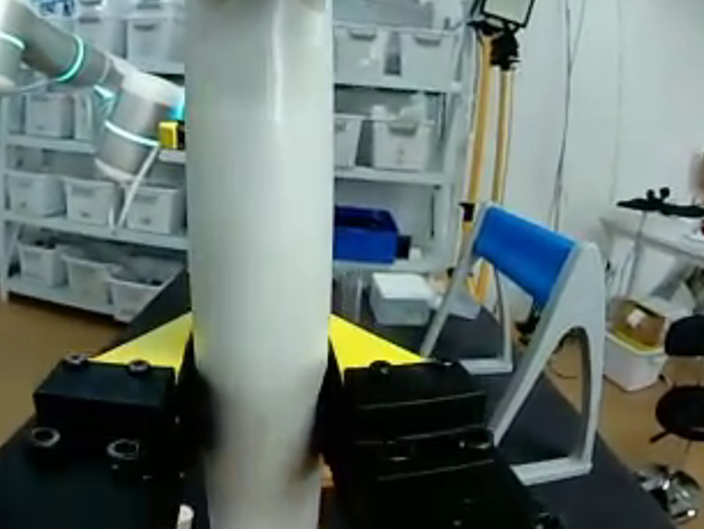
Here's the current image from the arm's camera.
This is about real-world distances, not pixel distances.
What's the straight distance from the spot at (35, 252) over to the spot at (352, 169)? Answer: 68.9in
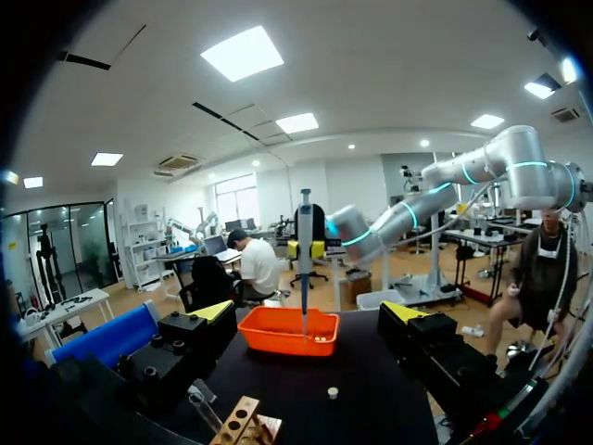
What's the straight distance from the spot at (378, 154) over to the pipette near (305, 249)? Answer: 210.6in
